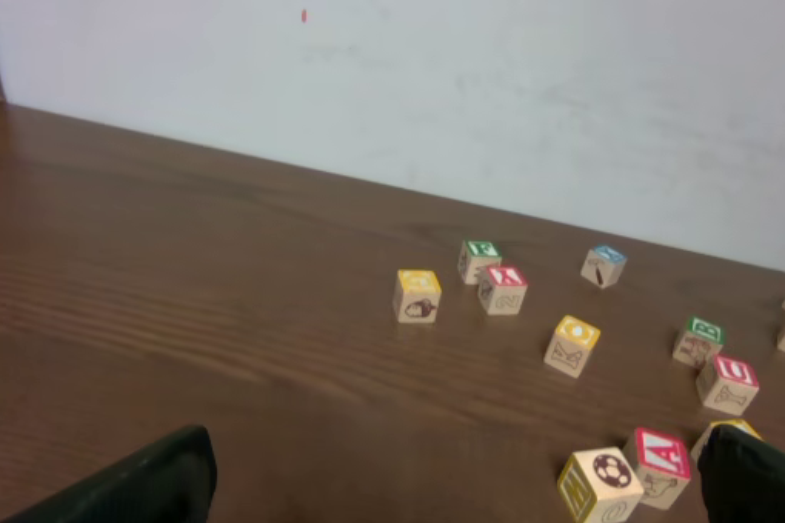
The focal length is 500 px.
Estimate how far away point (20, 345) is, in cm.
29.6
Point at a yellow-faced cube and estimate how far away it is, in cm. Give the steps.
Location: (577, 336)
Edges: (558, 370), (582, 322)
Span in pixels = sqrt((582 - 558)^2 + (370 - 322)^2) = 54 px
Actual span: about 4.1 cm
Depth = focal length * actual span / span in pixels = 500 * 4.1 / 54 = 38.0 cm
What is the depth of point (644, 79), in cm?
53.1
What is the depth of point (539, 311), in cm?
44.5
